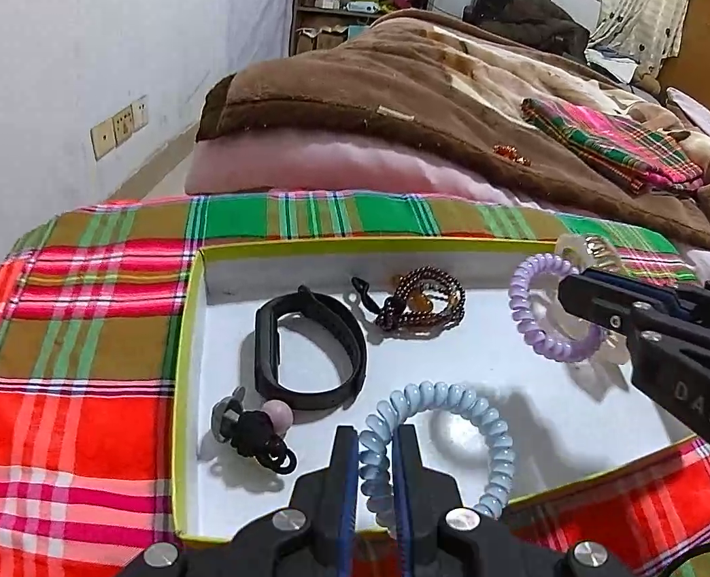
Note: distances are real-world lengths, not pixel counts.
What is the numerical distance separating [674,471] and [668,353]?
0.492 ft

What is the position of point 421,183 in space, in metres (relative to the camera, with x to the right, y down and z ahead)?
(0.068, -0.110, 0.422)

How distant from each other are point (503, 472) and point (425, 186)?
1.135 feet

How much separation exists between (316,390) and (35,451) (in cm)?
14.8

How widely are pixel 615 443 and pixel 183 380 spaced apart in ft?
0.728

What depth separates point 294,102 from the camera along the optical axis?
418 mm

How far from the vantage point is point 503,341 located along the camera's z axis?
0.758ft

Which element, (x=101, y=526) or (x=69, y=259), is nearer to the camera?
(x=101, y=526)

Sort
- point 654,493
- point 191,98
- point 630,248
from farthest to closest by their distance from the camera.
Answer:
point 191,98 > point 630,248 > point 654,493

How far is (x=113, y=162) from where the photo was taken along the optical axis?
0.988 m

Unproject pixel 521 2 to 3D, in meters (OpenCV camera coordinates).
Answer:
(0.846, -1.547, 1.710)

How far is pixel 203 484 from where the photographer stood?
0.155 metres

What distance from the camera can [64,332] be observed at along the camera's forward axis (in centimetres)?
19.9

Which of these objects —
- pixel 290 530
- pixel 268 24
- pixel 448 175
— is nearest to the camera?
pixel 290 530

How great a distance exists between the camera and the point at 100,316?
21.1cm

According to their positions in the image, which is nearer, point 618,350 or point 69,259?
point 618,350

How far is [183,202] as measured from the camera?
291 millimetres

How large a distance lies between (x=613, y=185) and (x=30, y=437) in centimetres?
68.3

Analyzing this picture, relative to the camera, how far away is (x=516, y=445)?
0.601ft

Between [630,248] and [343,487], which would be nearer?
[343,487]

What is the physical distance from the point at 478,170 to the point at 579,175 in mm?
199

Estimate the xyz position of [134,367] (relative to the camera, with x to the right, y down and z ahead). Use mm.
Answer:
(-115, 38, 192)

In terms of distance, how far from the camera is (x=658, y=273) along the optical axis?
1.037 feet
